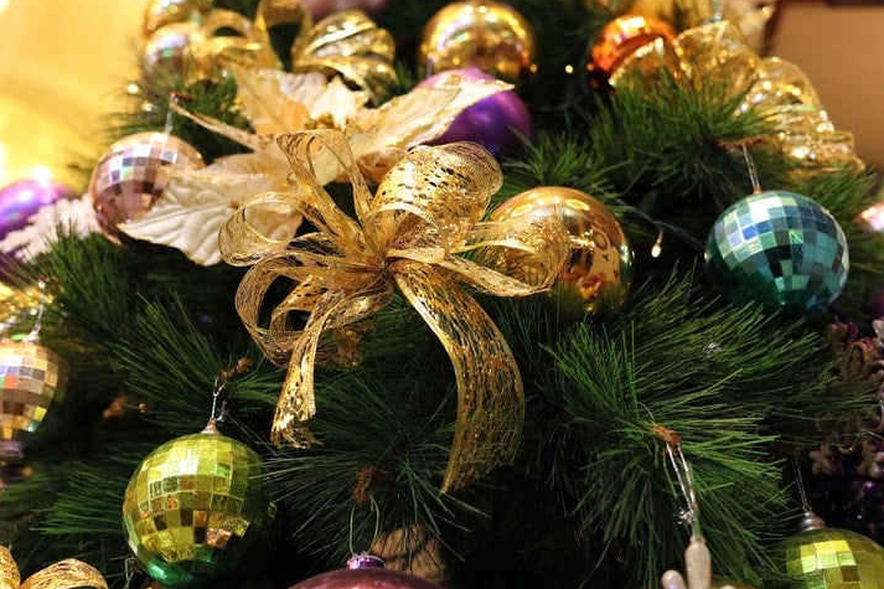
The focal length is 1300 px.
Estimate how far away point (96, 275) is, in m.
0.837
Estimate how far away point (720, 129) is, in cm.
83.3
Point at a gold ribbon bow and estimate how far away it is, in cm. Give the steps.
Location: (387, 262)
Opposite edges: (258, 195), (518, 368)
Size in pixels = √((518 − 258)² + (368 − 195)²) = 312 px
True size ≈ 15.8 cm
Depth = focal length × true size / size in pixels = 1300 × 15.8 / 312 = 65.8 cm
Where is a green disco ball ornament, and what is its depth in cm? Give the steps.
Location: (196, 507)
Opposite edges: (150, 575), (239, 442)
Size in pixels = √((239 − 150)² + (575 − 442)²) = 160 px
True size ≈ 8.5 cm
Depth = focal length × true size / size in pixels = 1300 × 8.5 / 160 = 69.1 cm
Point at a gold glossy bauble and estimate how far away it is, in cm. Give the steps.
Location: (585, 252)
Opposite edges: (530, 189), (623, 304)
Size in pixels = √((623 − 530)² + (304 − 189)²) = 148 px
True size ≈ 8.1 cm
Depth = focal length × true size / size in pixels = 1300 × 8.1 / 148 = 71.1 cm
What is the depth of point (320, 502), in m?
0.697
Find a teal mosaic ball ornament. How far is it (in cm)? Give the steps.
Location: (777, 253)
Opposite edges: (707, 241), (848, 265)
Size in pixels = √((848 − 707)² + (265 − 241)²) = 143 px
True size ≈ 8.2 cm
Depth = focal length × true size / size in pixels = 1300 × 8.2 / 143 = 74.5 cm
